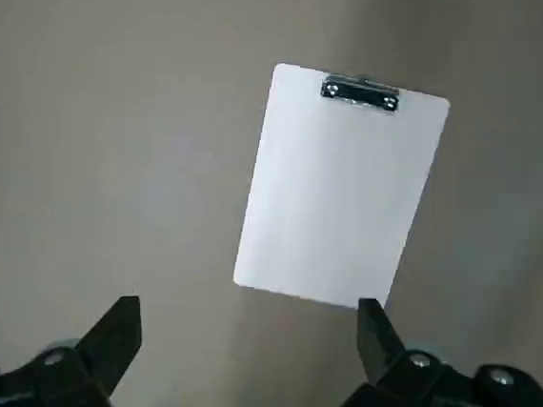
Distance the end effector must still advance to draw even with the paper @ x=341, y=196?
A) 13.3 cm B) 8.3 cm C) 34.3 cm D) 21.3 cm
C
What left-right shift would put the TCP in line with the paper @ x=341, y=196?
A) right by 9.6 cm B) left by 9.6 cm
A
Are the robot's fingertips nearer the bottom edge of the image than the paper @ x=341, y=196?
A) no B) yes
B
